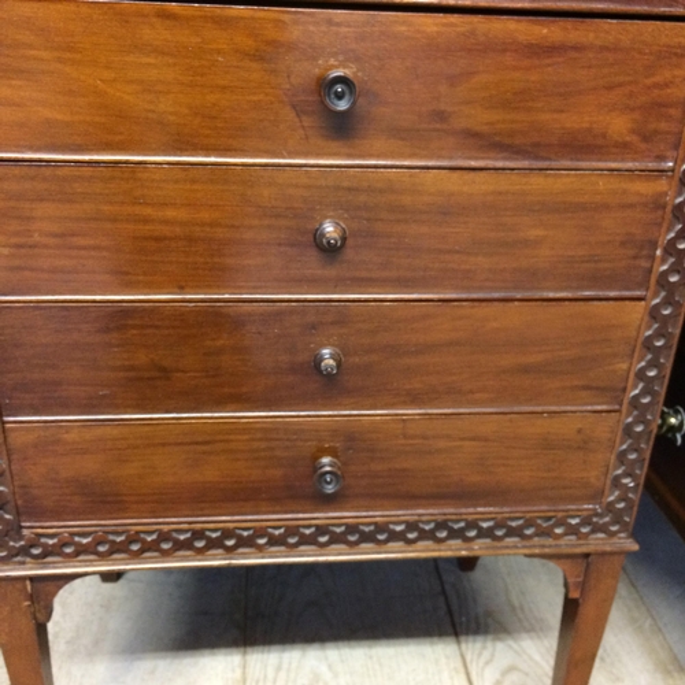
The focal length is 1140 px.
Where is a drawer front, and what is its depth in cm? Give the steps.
Pixel: (291, 463)
Opposite edges: (15, 476), (607, 459)
Apparent span = √((607 - 15)² + (476 - 459)²) = 592 px
Physical span ≈ 43.0 cm
Depth = focal length · physical span / apparent span = 1140 · 43.0 / 592 = 82.8 cm
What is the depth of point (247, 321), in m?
0.777
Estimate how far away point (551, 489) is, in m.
0.854
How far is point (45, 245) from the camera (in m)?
0.741
